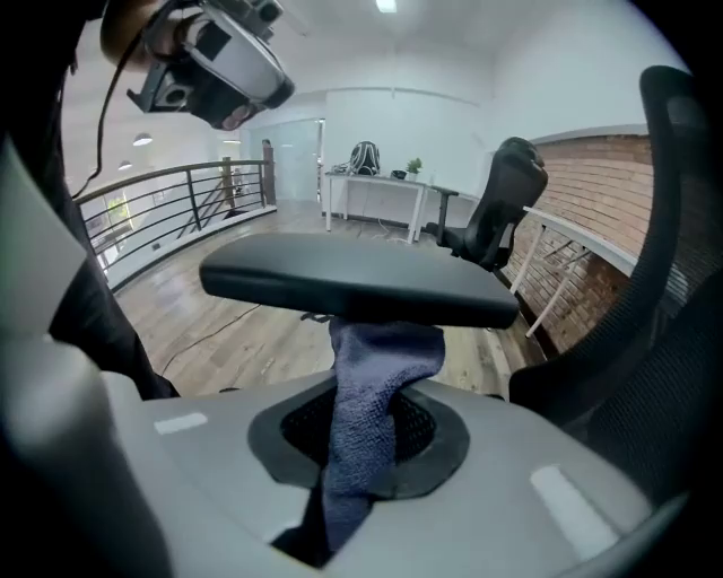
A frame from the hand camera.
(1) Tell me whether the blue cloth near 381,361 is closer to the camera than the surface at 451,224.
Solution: Yes
